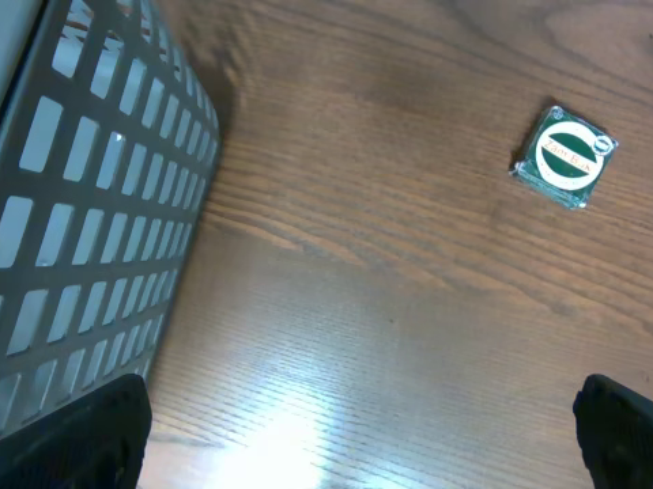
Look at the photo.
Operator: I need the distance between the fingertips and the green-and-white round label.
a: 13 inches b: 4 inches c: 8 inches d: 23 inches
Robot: a
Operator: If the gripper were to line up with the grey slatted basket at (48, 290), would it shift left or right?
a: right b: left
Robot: b
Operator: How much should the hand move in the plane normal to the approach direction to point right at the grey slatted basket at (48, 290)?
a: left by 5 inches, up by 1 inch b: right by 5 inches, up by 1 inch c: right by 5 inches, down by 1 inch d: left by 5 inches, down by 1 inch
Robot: d
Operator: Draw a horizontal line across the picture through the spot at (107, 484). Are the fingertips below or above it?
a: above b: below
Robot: a
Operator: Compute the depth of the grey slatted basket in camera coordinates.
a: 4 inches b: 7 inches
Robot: b
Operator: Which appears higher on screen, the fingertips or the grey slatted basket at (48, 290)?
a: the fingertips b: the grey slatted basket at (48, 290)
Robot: b
